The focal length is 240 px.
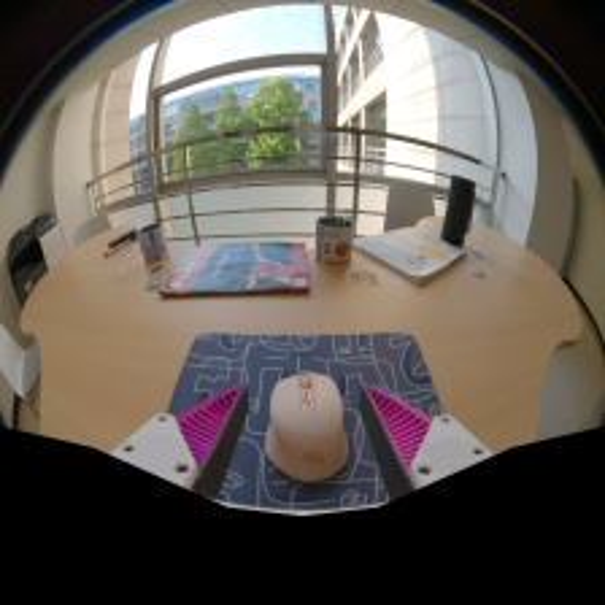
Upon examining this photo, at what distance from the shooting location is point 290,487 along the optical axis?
159 mm

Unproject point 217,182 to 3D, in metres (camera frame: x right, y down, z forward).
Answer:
(-0.697, -0.975, 1.665)

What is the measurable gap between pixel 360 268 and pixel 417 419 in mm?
388

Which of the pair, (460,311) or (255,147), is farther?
(255,147)

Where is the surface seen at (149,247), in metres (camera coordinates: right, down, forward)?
(-0.384, -0.137, 0.491)

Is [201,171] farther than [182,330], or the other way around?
[201,171]

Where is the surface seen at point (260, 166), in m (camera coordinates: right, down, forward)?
(-0.326, -1.050, 1.596)

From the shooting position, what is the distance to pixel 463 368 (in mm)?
256

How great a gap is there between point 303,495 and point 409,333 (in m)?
0.26

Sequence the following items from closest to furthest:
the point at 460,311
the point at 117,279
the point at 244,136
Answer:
1. the point at 460,311
2. the point at 117,279
3. the point at 244,136

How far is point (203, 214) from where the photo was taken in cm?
175.3

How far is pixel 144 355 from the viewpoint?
0.28 metres

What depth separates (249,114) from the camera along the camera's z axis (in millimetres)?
1333

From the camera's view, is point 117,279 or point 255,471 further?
point 117,279

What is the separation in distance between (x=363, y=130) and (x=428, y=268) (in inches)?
57.40

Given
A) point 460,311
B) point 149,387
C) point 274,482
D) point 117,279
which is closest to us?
point 274,482

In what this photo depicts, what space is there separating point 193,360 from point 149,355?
7.6cm

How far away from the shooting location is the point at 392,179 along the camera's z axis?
5.248 ft

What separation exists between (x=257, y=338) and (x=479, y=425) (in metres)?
0.31

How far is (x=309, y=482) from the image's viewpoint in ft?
0.54

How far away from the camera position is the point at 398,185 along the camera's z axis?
3.896 ft

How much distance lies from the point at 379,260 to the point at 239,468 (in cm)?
45.4

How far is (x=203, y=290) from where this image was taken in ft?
1.31
